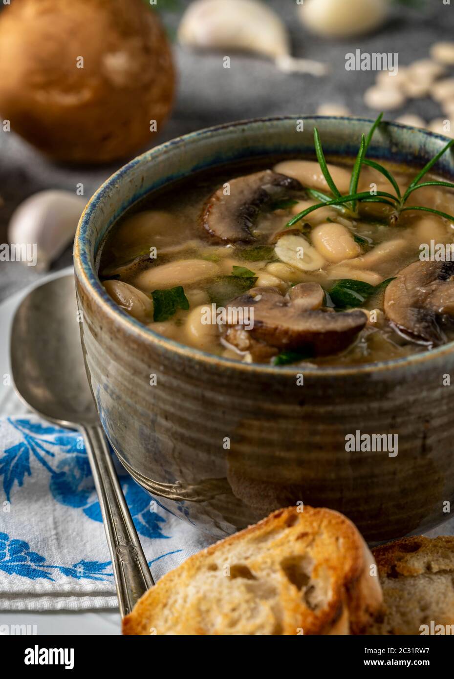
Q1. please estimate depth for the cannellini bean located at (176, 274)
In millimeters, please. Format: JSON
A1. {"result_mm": 369}

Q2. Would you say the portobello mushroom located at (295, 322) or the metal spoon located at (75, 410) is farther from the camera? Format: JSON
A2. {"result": "metal spoon"}

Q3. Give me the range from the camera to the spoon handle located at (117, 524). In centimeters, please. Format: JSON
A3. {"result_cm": 37}

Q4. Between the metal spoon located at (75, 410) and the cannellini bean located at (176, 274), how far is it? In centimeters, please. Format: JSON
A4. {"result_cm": 8}

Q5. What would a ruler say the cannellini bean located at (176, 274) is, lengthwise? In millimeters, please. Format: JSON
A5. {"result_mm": 25}

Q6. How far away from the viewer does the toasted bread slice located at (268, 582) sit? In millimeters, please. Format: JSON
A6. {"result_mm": 322}

